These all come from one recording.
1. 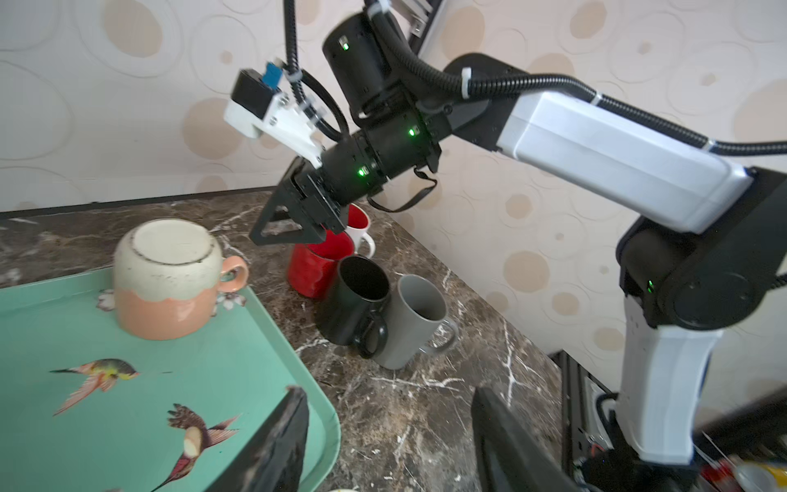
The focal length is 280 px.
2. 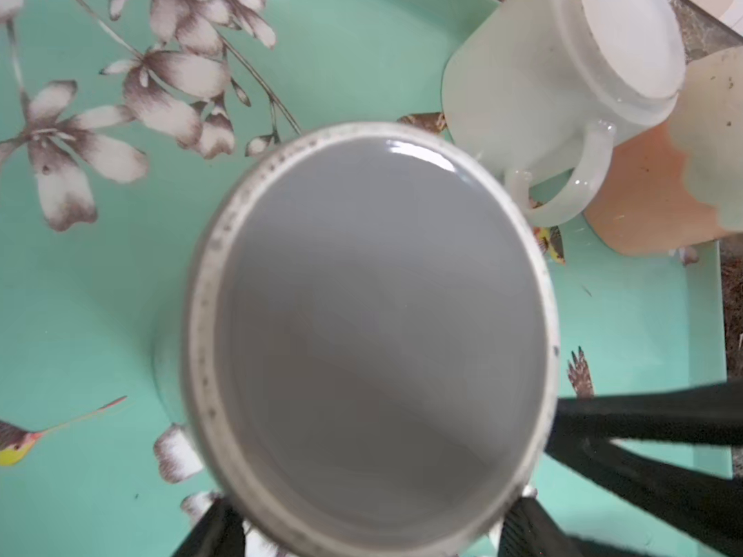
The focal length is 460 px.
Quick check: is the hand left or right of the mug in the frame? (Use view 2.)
left
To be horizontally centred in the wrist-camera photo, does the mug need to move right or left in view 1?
right
